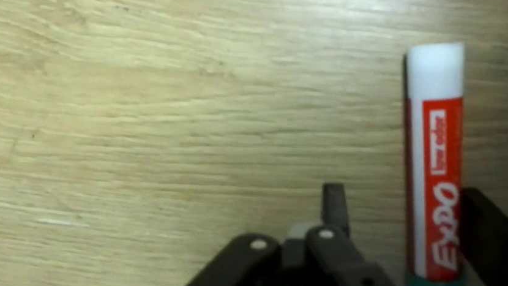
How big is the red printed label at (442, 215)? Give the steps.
Real span ≈ 6.8 cm
Opposite edges: (442, 100), (442, 281)
Span in the image = 281 - 100 = 181 px
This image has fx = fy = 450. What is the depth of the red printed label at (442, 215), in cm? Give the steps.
Depth = focal length × real span / span in the image = 450 × 6.8 / 181 = 16.9 cm
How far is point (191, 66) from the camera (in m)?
0.17
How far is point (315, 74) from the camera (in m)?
0.17
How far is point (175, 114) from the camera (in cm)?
17.4
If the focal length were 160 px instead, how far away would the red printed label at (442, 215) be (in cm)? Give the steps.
Depth = focal length × real span / span in the image = 160 × 6.8 / 181 = 6.0 cm
